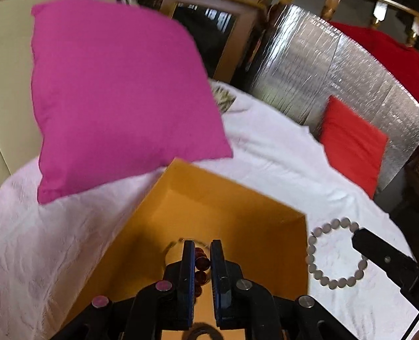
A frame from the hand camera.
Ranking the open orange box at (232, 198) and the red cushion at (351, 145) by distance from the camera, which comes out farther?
The red cushion
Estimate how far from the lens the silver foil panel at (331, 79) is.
31.4 in
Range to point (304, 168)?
21.5 in
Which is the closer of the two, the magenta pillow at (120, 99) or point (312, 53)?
The magenta pillow at (120, 99)
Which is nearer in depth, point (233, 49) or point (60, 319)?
Point (60, 319)
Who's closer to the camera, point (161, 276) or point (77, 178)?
Point (161, 276)
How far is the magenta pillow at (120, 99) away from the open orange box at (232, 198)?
8.2 in
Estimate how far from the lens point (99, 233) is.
8.4 in
